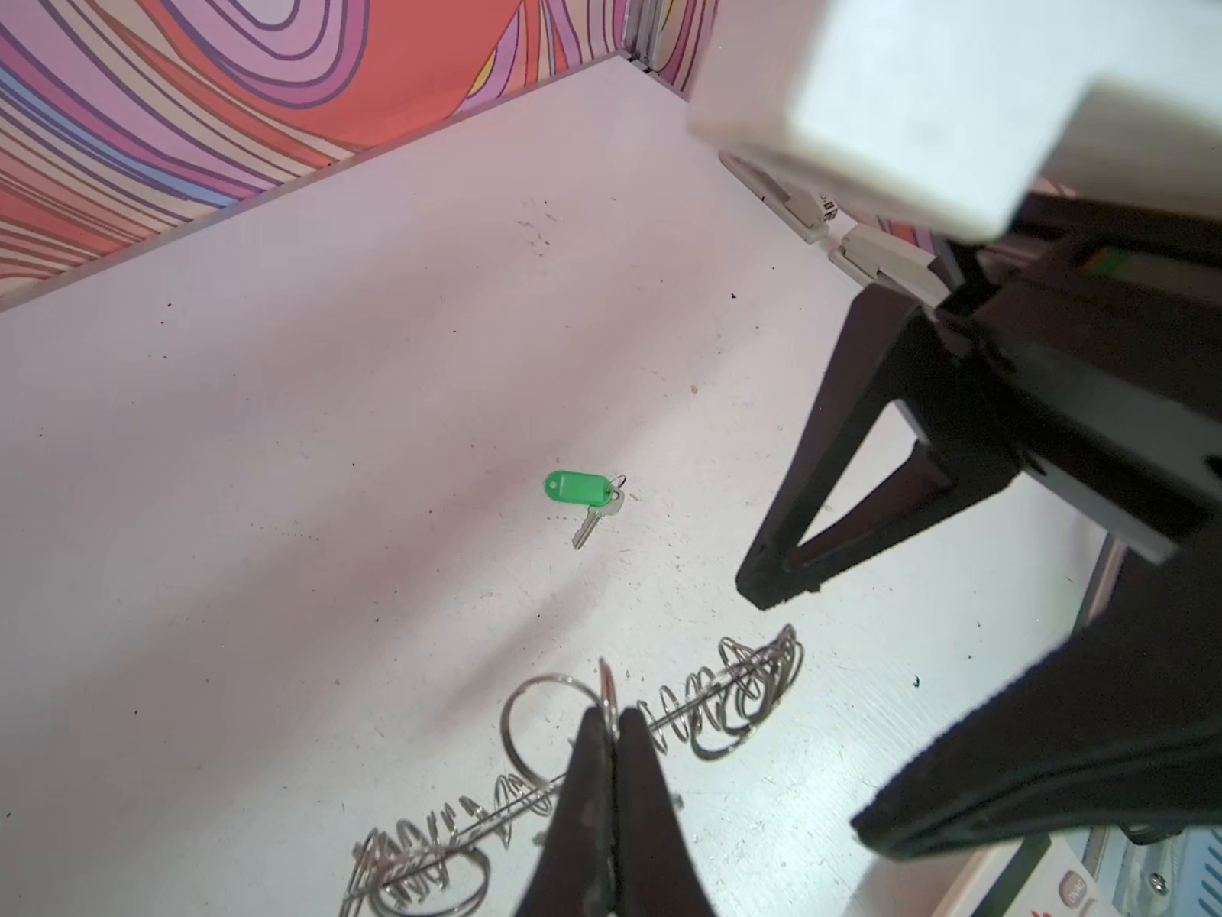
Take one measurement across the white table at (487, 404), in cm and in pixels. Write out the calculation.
Actual size ≈ 60.6 cm
Opposite edges: (487, 113), (487, 809)
Size in the image = 809 − 113 = 696 px
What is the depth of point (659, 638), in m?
0.334
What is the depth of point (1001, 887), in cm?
26.5
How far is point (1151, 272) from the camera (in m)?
0.084
